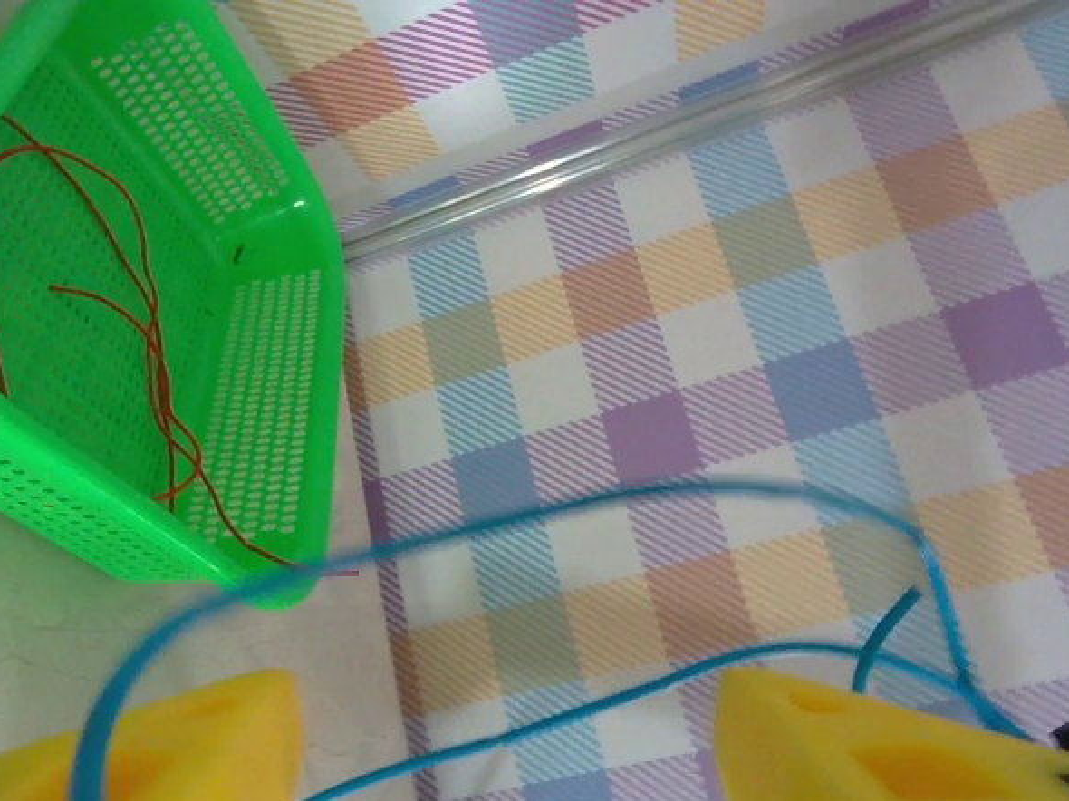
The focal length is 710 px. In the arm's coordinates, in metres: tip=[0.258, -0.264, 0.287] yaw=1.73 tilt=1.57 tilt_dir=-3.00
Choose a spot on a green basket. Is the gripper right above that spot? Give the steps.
Green basket: pixel (276, 365)
Going straight down, the gripper lands: left of the picture
Offset right in the picture ≈ 0.048 m
Offset up in the picture ≈ 0.405 m
Picture right, in the arm's axes = (cos(yaw), sin(yaw)) = (cos(1.73), sin(1.73)) = (-0.159, 0.987)
Picture up, in the arm's axes = (-sin(yaw), cos(yaw)) = (-0.987, -0.159)
Move = offset right × picture right + offset up × picture up = 0.048 × (-0.159, 0.987) + 0.405 × (-0.987, -0.159) = (-0.407, -0.017) m
Target = tip + move = (0.258, -0.264) + (-0.407, -0.017) = (-0.149, -0.281) m
Distance to move = √((-0.407)² + (-0.017)²) = 0.407 m
Lined up (within 0.02 m)? 0.407 ≥ 0.02, so no
